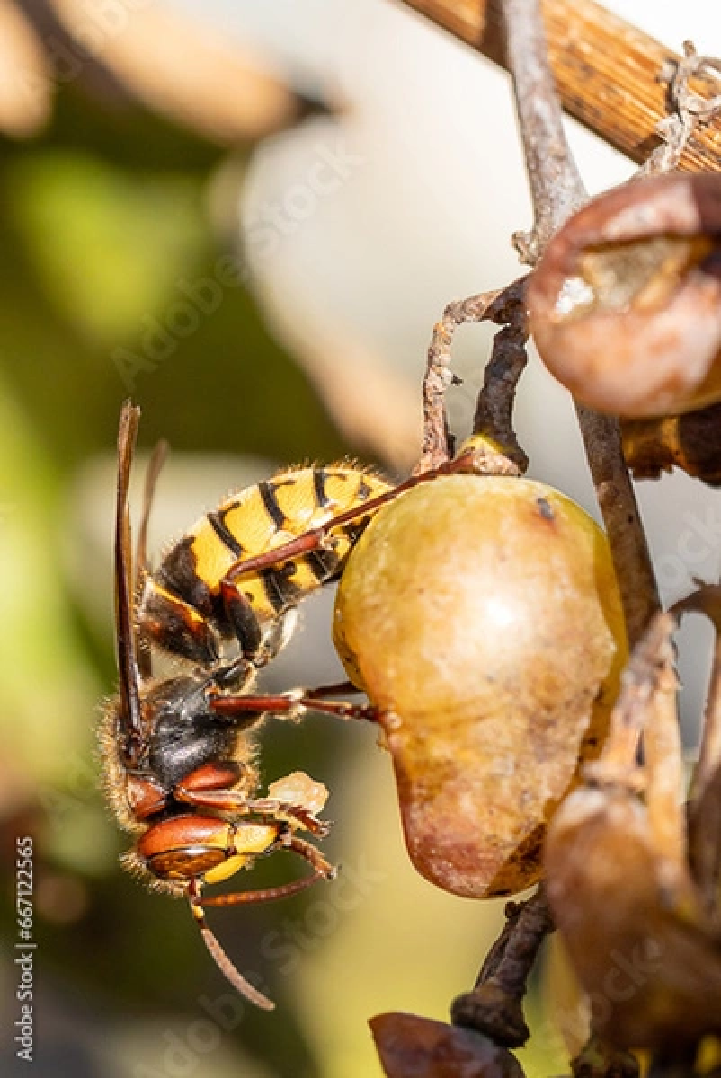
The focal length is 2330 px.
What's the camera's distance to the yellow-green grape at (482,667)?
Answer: Depth: 9.7 cm.
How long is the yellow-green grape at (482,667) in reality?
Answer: Looks like 1.8 cm.
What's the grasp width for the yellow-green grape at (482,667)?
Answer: 1.2 cm wide.
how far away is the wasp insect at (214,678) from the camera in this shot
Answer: Looks like 13.0 cm.
